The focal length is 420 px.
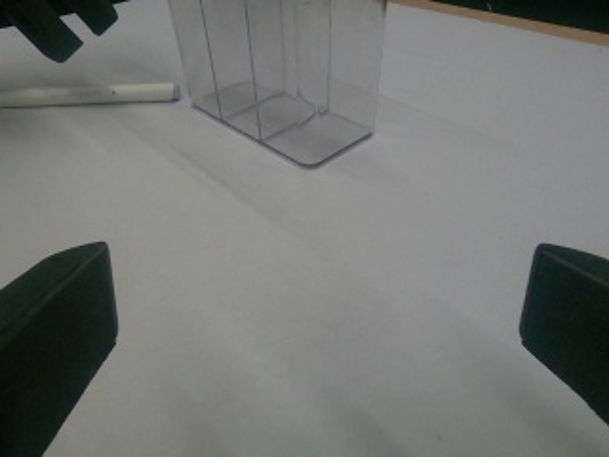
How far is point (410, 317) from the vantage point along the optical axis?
0.522ft

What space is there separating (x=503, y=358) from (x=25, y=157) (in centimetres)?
27.9

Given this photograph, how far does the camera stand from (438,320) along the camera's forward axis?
158 millimetres

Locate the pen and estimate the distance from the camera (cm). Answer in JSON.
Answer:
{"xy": [88, 92], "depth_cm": 29.7}

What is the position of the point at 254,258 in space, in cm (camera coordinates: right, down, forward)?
(-2.3, 1.3, 18.2)

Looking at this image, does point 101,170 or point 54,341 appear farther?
point 101,170

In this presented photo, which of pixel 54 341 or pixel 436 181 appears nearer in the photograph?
pixel 54 341

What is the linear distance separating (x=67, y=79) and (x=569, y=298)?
391 mm

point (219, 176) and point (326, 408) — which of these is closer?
point (326, 408)

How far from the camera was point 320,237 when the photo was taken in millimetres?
192

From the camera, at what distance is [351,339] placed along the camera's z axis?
5.95 inches

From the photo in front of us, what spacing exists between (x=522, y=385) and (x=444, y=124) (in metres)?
0.175

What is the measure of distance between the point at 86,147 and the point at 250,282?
0.162 metres

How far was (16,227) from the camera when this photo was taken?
19.7 cm

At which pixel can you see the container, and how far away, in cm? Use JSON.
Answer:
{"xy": [288, 65], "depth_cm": 21.1}

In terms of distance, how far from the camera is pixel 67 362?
65mm

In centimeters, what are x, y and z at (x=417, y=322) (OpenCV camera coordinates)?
(4.2, 3.5, 15.7)

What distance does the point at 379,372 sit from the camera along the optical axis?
0.142 m

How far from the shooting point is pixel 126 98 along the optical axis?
29.8 cm
